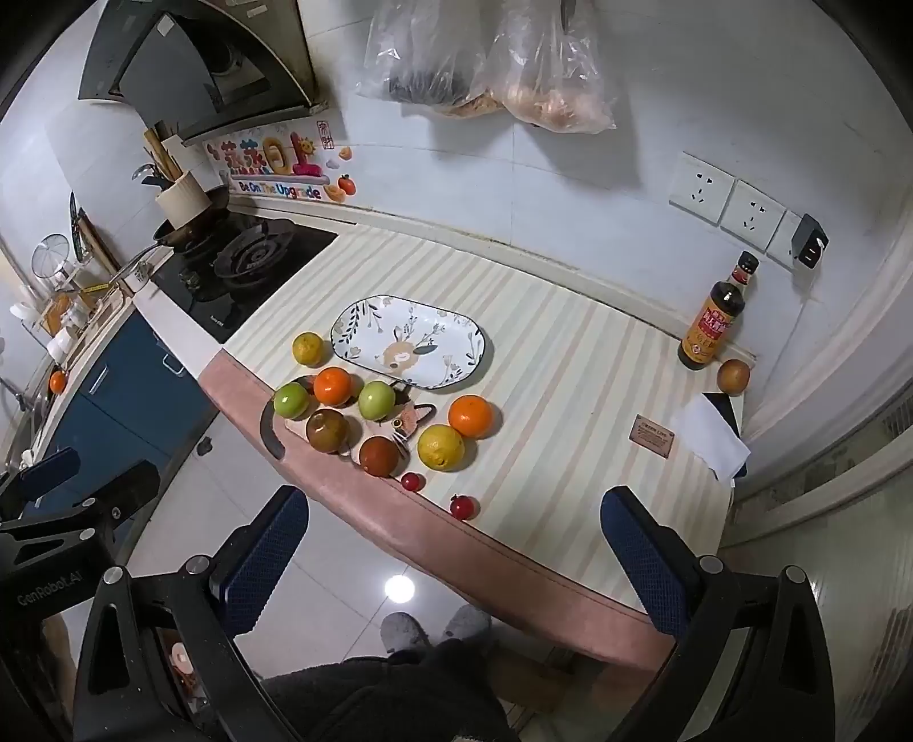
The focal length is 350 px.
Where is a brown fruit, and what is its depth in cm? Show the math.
Location: (378, 457)
Opposite edges: (361, 447), (396, 465)
Apparent span = √((396 - 361)² + (465 - 447)²) = 39 px
Physical span ≈ 5.4 cm
Distance from the camera = focal length · physical span / apparent span = 350 · 5.4 / 39 = 48.5 cm
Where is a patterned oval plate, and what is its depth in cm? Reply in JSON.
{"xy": [426, 346], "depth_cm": 59.9}
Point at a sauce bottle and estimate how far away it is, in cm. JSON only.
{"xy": [724, 305], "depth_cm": 41.4}
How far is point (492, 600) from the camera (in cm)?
39.3
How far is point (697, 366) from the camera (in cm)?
53.5
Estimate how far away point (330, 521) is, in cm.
121.6
